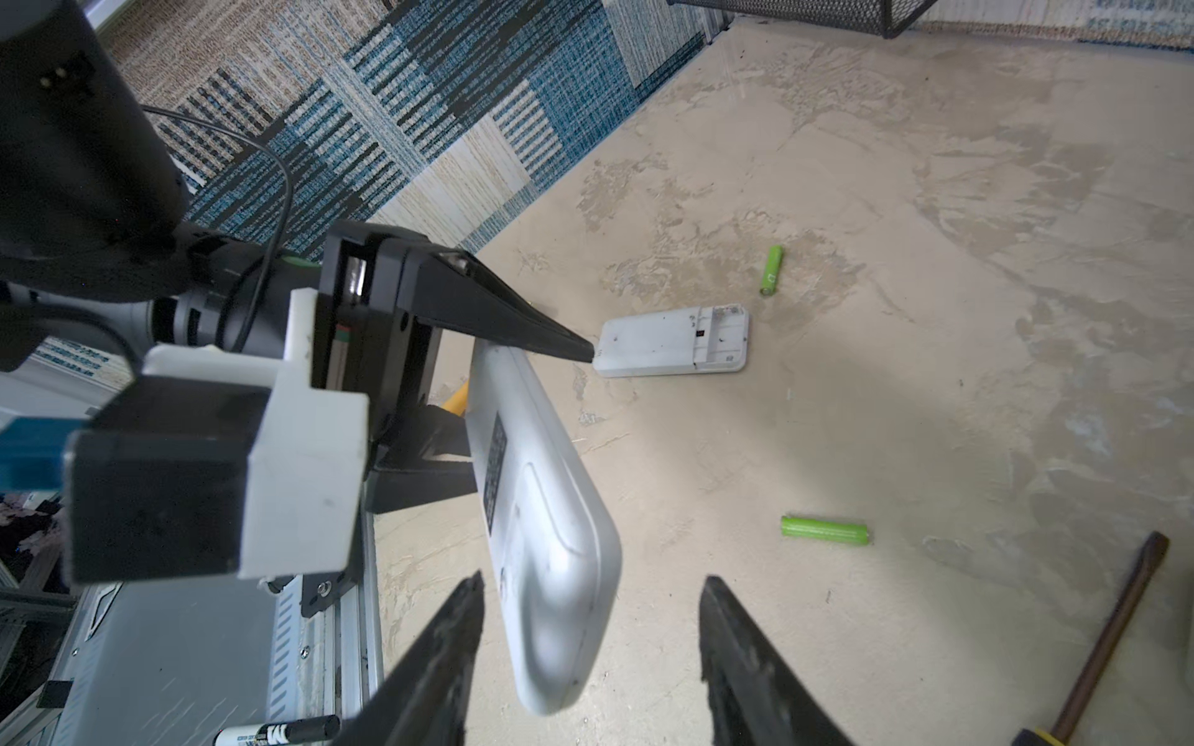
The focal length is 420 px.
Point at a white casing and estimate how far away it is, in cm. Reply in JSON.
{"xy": [553, 534], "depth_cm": 9.5}
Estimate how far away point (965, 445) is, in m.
0.23
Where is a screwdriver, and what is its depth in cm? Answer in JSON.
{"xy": [1088, 677], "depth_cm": 17.1}
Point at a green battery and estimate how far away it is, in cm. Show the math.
Pixel: (777, 250)
Edge pixels: (765, 296), (777, 245)
Apparent span = √((777 - 765)² + (296 - 245)²) = 52 px
Physical span ≈ 4.5 cm
Distance = focal length × physical span / apparent span = 420 × 4.5 / 52 = 36.3 cm
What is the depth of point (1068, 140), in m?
0.29
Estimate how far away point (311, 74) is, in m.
0.50
